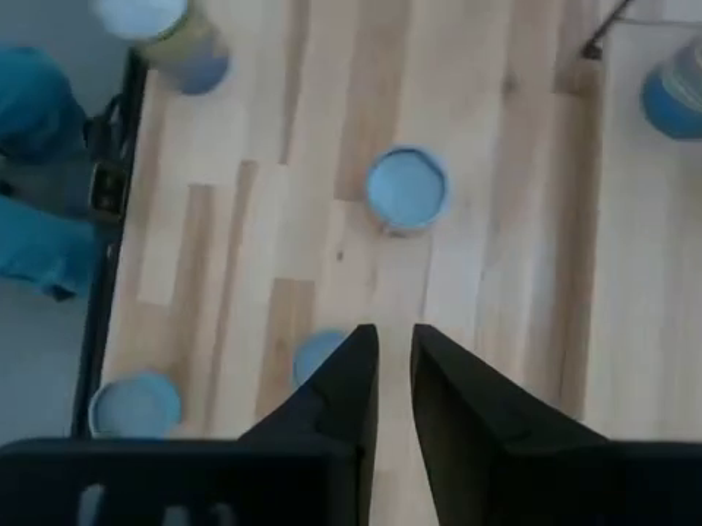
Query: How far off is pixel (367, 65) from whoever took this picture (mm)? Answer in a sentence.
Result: The z-distance from the camera to pixel (367, 65) is 436 mm.
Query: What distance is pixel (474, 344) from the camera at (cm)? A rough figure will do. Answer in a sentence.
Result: Relative to the camera, pixel (474, 344) sits at a depth of 40 cm.
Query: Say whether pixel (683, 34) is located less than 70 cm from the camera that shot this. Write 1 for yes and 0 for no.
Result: 1
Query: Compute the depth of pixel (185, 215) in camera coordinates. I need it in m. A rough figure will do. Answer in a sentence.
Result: From the viewpoint of this photo, pixel (185, 215) is 0.42 m away.
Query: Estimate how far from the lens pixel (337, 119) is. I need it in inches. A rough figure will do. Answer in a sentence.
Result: The estimated depth of pixel (337, 119) from the camera is 17 in.
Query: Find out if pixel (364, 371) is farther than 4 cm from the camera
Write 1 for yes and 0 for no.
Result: 1
